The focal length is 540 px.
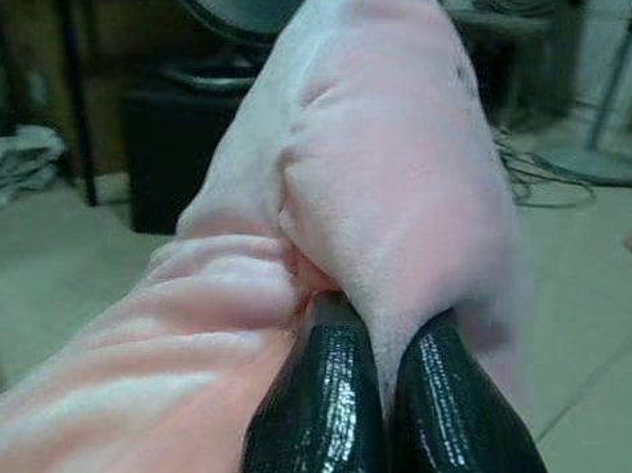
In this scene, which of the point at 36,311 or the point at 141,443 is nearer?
the point at 141,443

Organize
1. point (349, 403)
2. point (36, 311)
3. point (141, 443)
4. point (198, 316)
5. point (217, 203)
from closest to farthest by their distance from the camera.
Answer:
point (349, 403)
point (141, 443)
point (198, 316)
point (217, 203)
point (36, 311)

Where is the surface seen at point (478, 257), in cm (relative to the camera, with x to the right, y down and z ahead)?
(2.8, 0.4, 9.1)

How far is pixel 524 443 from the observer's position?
0.205 feet

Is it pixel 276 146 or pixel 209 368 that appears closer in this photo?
pixel 209 368

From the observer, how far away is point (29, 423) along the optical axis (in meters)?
0.108

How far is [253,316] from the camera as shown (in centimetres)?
11.3

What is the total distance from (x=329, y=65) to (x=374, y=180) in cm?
7.2

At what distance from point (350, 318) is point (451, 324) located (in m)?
0.014

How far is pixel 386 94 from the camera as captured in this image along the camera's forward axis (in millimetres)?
142

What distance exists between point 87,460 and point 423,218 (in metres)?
0.072

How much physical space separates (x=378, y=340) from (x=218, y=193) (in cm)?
9.5

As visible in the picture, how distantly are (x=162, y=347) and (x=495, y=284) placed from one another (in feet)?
0.224

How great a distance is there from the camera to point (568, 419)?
0.820 meters

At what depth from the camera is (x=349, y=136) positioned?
123 mm

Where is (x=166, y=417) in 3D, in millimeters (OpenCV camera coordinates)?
(-26, 31, 92)

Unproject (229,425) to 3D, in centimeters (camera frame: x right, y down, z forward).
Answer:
(-1.4, 3.1, 8.8)

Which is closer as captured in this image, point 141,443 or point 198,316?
point 141,443

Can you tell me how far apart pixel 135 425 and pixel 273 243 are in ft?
0.158

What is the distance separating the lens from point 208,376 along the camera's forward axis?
9.9cm

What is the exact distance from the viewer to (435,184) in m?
0.103

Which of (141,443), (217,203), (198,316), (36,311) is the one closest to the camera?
(141,443)

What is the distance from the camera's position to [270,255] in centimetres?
12.1
